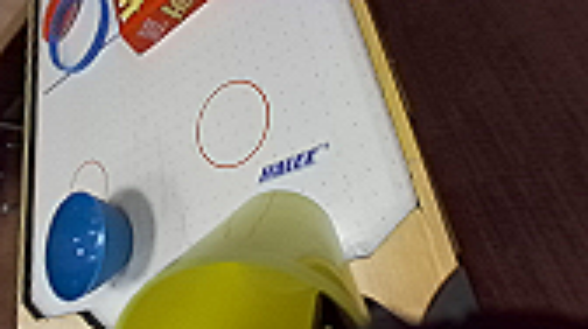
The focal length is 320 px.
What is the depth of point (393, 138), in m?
0.313
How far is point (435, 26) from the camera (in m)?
1.068
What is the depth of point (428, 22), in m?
1.081
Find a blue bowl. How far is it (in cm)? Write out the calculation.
Pixel: (82, 246)
Edge pixels: (89, 194), (89, 292)
Span in the image = 292 - 194 = 98 px
Physical span ≈ 14.9 cm
Depth = focal length × physical span / span in the image = 320 × 14.9 / 98 = 48.7 cm
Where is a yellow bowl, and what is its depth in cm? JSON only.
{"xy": [246, 281], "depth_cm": 15.4}
